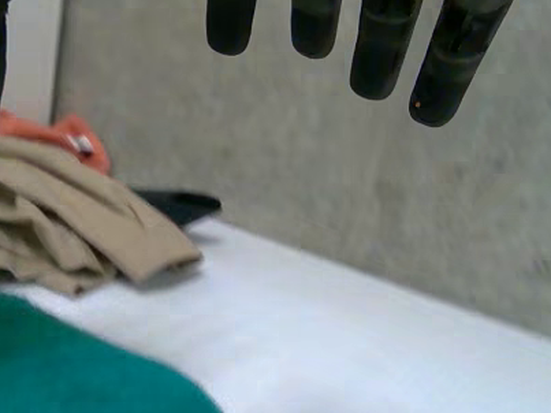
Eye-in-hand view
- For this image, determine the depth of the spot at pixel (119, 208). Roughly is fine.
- 0.50 m
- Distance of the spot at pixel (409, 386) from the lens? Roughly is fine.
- 0.41 m
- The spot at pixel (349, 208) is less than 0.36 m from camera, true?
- no
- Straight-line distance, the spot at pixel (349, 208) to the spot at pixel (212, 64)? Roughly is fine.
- 0.28 m
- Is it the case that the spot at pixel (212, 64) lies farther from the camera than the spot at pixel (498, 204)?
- yes
